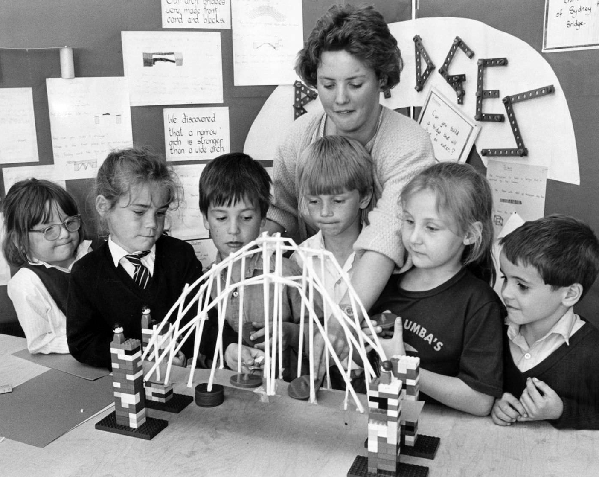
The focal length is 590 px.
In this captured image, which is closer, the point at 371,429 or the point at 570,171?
the point at 371,429

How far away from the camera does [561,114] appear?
1925mm

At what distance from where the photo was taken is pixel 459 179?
1.45 m

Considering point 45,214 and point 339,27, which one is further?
point 45,214

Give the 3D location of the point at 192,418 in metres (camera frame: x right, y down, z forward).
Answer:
(-0.25, 0.42, 1.36)

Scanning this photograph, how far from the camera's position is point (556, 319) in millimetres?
1427

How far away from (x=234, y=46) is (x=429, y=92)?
831 millimetres

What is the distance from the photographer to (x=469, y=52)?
2.24m

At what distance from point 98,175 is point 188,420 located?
0.81 metres

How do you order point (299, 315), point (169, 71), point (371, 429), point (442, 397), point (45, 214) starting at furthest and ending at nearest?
point (169, 71)
point (45, 214)
point (299, 315)
point (442, 397)
point (371, 429)

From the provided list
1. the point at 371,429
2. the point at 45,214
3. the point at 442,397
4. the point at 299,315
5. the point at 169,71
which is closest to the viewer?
the point at 371,429

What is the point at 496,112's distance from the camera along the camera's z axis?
2.18 m

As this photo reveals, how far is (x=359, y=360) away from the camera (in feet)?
4.80

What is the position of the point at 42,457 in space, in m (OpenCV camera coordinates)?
(-0.53, 0.45, 1.21)

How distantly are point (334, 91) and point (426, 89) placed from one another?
3.19 ft

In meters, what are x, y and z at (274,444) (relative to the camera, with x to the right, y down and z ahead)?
(-0.05, 0.44, 1.25)

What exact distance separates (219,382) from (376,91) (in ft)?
3.05

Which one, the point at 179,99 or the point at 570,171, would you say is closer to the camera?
the point at 570,171

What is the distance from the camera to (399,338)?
1.29 metres

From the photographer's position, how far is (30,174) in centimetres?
219

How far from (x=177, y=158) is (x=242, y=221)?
800 mm

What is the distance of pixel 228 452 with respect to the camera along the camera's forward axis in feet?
4.00

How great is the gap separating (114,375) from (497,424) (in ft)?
2.81
